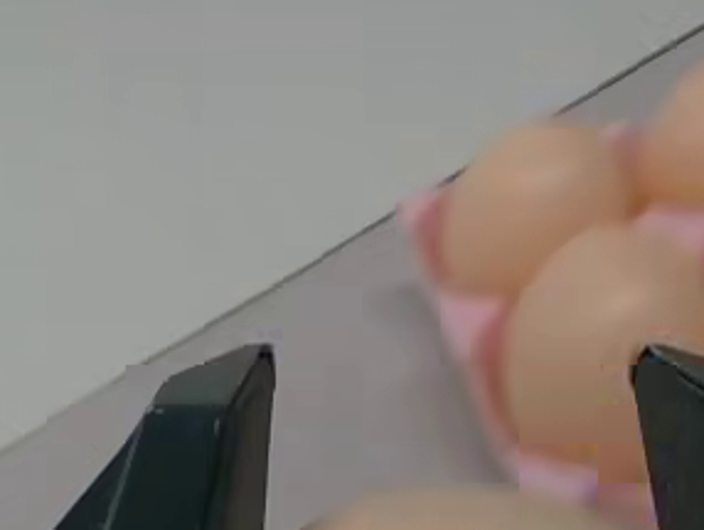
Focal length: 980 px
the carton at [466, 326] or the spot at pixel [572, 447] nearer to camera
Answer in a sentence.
Comparing the carton at [466, 326] and the spot at pixel [572, 447], the smaller distance from the camera belongs to the spot at pixel [572, 447].

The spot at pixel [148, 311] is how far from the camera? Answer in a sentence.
The scene depth at the spot at pixel [148, 311] is 249mm.

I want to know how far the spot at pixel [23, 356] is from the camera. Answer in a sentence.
The spot at pixel [23, 356] is at a depth of 243mm.

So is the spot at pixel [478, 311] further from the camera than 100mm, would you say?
Yes.

